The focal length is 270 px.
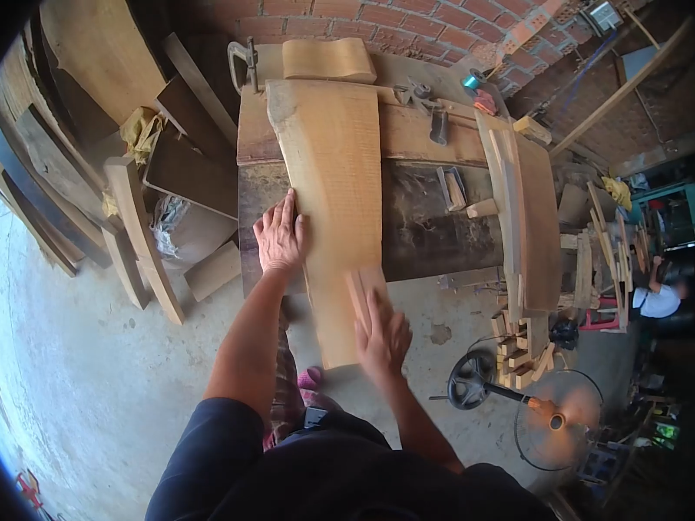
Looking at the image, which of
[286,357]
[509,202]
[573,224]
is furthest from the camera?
[573,224]

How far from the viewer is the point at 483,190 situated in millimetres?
643

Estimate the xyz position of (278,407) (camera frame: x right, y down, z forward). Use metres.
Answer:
(-0.168, 0.346, 0.550)

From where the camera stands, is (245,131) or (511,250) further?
(511,250)

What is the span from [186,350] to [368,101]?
123.4cm

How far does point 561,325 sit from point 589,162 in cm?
160.8

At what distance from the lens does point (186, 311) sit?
1.053 metres

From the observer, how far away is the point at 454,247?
1.957 ft

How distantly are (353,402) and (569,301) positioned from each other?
1412mm

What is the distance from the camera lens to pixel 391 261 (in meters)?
0.557

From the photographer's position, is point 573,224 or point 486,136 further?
point 573,224

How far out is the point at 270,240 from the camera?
1.508 feet

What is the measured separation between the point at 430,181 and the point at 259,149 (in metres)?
0.397

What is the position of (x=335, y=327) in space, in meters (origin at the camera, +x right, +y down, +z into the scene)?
(-0.023, 0.128, 0.499)

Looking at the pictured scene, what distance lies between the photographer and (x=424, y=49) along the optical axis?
0.877 meters

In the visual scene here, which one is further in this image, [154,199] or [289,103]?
[154,199]

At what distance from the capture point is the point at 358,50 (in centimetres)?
54.7

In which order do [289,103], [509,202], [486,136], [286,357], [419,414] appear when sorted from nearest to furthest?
[419,414] < [289,103] < [509,202] < [486,136] < [286,357]

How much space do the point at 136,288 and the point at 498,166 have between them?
135.4 centimetres

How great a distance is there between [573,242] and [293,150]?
5.281 feet

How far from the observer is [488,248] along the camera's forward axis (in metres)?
0.621

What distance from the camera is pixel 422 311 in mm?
1340

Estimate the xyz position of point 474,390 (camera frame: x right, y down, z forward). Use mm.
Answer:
(731, 757, 1296)
